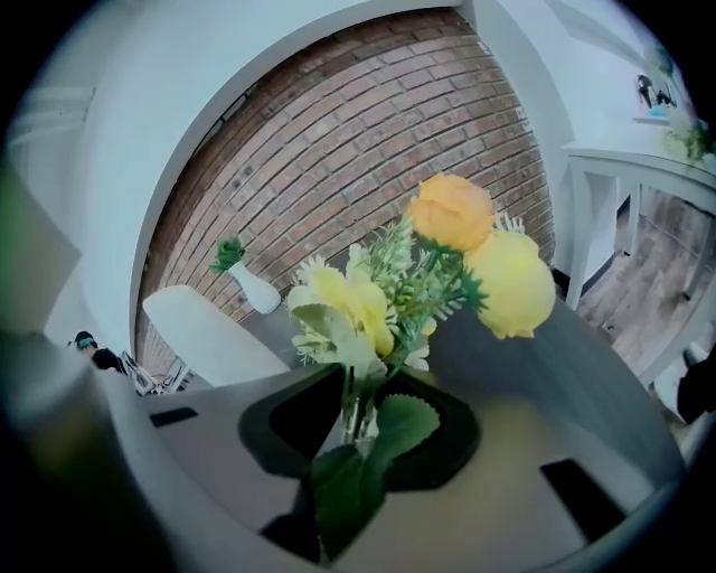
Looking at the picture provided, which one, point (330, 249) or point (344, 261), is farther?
point (330, 249)

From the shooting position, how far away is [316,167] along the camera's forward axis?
48.2cm

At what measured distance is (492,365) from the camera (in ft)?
0.353

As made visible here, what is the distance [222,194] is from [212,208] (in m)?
0.084

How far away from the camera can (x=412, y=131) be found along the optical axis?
421 mm

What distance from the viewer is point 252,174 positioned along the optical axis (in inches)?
18.82

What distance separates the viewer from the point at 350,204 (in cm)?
54.5

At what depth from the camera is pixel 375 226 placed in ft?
1.907

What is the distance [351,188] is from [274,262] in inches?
16.36

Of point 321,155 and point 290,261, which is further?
point 290,261

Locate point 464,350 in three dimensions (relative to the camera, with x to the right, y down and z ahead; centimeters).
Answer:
(9.8, 6.2, 13.3)

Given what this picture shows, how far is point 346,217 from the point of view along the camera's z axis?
22.28 inches

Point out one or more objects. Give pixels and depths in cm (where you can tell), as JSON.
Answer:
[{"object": "green stems", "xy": [351, 412]}, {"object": "blooms", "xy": [452, 213]}, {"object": "vase", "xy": [257, 291], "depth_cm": 53.5}]

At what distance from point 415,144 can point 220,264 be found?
29.87 inches

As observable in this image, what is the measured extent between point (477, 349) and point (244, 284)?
2.105 ft

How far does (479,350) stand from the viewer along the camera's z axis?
0.124 m

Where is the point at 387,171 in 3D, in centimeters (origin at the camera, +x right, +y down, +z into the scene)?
(9.8, -36.4, 49.0)
